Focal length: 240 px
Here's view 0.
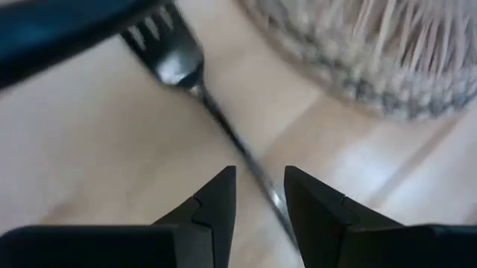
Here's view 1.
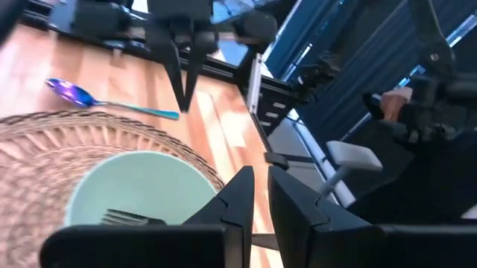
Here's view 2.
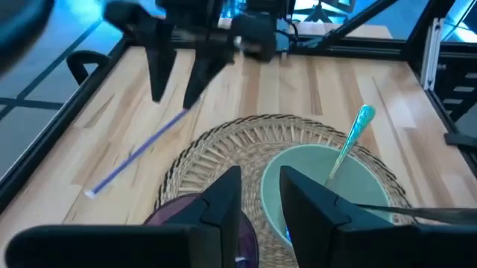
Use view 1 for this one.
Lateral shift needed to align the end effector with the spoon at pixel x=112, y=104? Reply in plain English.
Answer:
9.2 inches left to line up with the spoon at pixel x=112, y=104.
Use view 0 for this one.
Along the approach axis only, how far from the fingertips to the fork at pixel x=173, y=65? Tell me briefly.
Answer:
About 0.8 inches.
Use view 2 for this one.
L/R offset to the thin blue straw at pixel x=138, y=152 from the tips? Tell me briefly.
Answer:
7.7 inches left, roughly.
